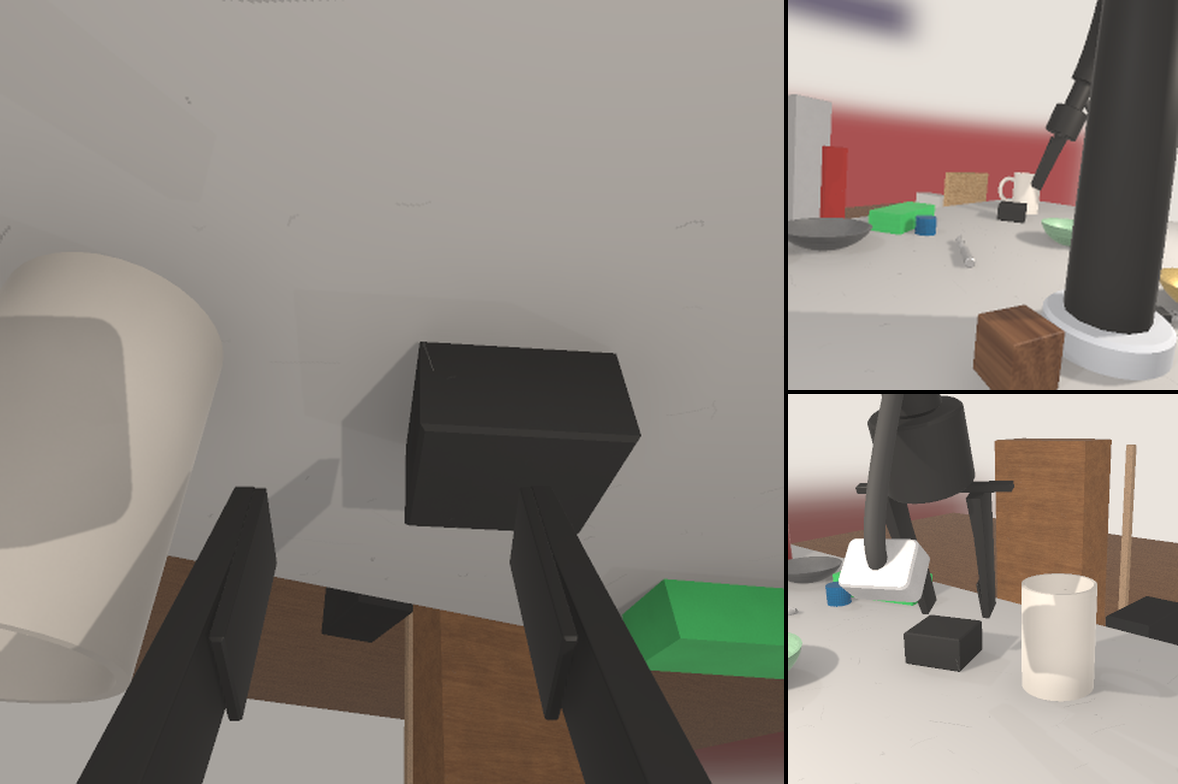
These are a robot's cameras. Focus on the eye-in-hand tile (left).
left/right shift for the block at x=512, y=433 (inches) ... right: 1.3
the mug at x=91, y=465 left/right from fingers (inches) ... left: 2.5
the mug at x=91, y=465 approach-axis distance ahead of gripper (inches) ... 0.3
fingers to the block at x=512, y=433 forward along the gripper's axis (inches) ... 1.5
